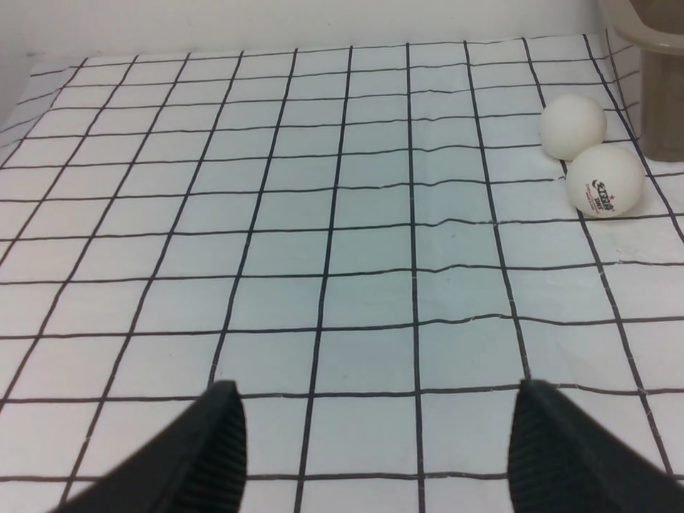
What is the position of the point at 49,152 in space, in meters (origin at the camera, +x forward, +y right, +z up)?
(0.432, -0.192, 0.068)

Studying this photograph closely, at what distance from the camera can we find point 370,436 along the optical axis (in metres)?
0.254

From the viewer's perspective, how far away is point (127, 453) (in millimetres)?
259

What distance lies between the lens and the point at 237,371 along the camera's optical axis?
0.284 meters

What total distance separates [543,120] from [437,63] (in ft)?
0.424

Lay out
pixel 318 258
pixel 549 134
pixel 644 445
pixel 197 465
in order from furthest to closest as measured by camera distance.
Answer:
pixel 549 134
pixel 318 258
pixel 644 445
pixel 197 465

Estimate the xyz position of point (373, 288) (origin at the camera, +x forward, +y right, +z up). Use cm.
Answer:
(31.5, 1.6, -1.6)

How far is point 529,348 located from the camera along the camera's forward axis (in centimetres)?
27.9

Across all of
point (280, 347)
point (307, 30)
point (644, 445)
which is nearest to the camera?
point (644, 445)

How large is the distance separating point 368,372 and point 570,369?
0.086 m

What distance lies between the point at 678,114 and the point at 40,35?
1.527 ft

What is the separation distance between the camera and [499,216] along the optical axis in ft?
1.138

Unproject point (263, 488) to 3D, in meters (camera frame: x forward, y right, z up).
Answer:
(0.242, -0.029, -0.087)

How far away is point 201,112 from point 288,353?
234mm

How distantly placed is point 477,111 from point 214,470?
14.61 inches

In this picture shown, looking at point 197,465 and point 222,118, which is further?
point 222,118

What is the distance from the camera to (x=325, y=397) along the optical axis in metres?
0.270

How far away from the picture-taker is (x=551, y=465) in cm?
9.3

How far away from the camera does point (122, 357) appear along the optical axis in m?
0.296

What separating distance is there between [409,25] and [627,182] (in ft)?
0.818

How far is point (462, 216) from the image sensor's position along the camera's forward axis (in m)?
0.350

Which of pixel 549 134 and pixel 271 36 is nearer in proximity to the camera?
pixel 549 134

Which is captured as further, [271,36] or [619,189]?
[271,36]
